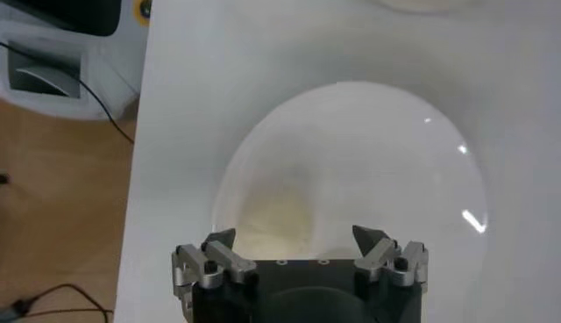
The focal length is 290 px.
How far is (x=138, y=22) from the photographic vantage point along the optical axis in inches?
30.34

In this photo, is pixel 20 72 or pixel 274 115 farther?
pixel 20 72

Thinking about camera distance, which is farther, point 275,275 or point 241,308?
point 275,275

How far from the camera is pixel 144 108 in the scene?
301 millimetres

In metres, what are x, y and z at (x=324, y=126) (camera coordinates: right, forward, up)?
(0.046, 0.313, 0.043)

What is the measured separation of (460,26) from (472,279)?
306 millimetres

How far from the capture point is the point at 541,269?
0.383m

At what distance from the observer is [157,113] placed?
30.3cm

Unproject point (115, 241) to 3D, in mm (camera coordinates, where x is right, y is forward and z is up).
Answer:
(-611, 1045, -273)

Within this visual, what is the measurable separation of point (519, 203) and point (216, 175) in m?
0.386

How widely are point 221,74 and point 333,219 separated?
0.204 m

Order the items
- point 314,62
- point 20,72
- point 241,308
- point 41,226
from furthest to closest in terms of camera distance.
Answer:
1. point 41,226
2. point 20,72
3. point 314,62
4. point 241,308

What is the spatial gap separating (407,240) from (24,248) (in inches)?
49.92

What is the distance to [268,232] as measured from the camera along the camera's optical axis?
12.34 inches

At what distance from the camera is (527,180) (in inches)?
14.63

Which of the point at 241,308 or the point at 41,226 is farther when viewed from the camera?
the point at 41,226

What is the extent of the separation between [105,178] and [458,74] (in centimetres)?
109.9

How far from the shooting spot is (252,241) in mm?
308

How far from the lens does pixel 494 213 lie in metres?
0.367

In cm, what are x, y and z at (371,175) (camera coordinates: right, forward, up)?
(10.2, 33.3, -0.9)

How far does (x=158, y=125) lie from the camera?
0.304 m

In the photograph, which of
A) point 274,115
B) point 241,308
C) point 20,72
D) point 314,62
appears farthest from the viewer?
point 20,72

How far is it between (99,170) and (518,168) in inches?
45.74
